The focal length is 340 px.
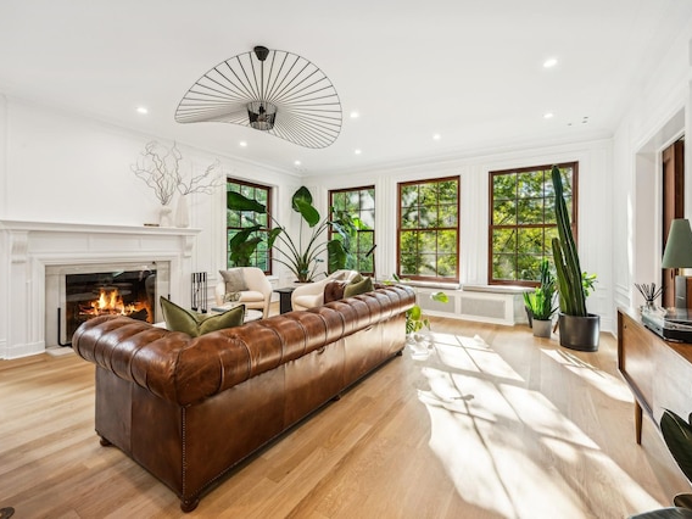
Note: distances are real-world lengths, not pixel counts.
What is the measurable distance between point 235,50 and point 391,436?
3.12 m

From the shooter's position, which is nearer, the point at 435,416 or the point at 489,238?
the point at 435,416

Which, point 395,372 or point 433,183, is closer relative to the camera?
point 395,372

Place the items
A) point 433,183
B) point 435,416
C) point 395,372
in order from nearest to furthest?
point 435,416 < point 395,372 < point 433,183

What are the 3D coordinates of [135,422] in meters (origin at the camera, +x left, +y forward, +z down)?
(1.06, 1.69, 0.82)

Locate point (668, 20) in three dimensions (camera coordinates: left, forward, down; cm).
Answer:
(-224, 244, -167)

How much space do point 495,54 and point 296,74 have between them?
5.54 feet

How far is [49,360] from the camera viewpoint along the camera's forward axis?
11.1ft

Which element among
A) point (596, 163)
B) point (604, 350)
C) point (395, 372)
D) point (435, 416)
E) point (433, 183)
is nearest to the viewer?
point (435, 416)

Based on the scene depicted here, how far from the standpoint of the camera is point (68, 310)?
394 centimetres

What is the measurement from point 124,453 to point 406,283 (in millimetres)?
4604

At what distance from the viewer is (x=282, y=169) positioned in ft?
22.3

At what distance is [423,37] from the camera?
8.64ft

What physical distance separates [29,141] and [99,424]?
3.42 metres

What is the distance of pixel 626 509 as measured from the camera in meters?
1.54

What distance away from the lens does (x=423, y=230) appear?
616cm

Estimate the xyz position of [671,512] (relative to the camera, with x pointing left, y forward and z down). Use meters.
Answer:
(-0.57, 0.62, 0.45)

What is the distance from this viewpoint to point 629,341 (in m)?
2.04

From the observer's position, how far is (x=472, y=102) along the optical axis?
3.80 m

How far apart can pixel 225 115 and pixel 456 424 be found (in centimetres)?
314

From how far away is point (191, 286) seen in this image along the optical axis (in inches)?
202

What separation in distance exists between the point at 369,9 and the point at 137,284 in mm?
4278
